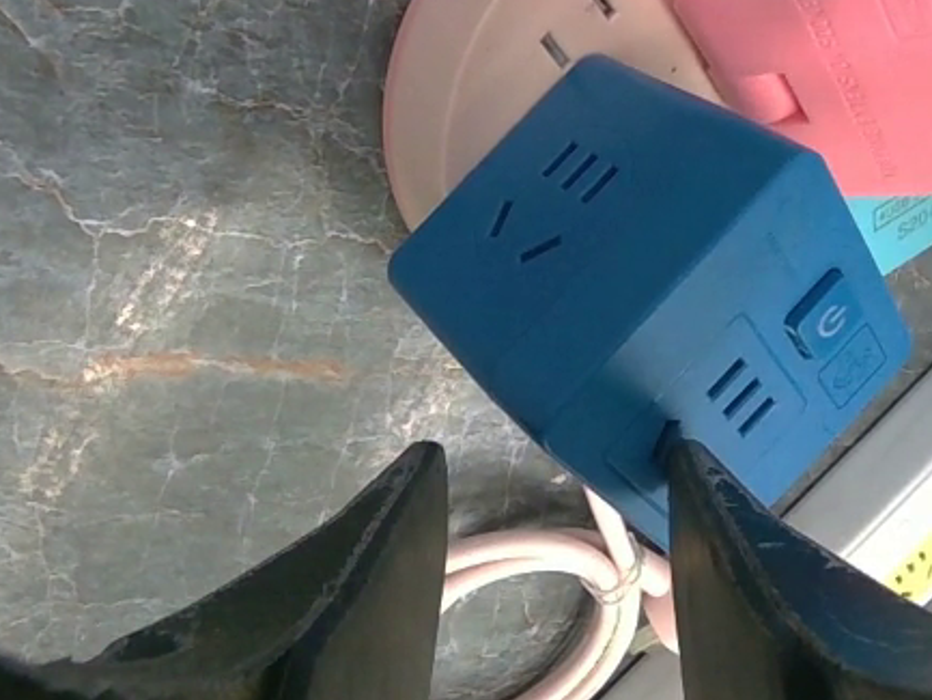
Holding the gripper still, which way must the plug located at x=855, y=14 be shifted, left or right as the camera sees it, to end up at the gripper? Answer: left
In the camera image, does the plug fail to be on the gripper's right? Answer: no
